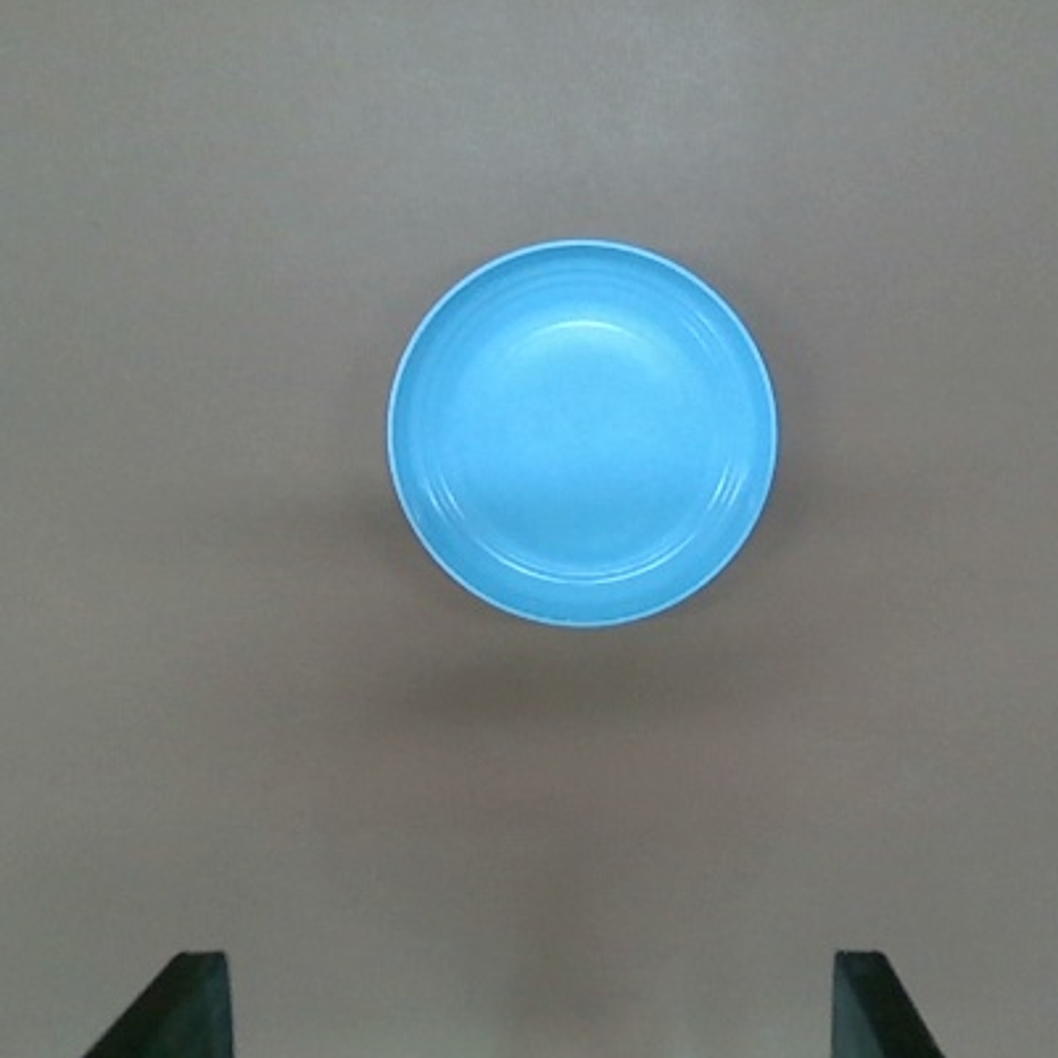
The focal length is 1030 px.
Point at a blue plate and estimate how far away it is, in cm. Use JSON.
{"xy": [584, 434], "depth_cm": 53.4}
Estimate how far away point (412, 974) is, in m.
0.639
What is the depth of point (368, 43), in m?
0.483
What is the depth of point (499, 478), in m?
0.539
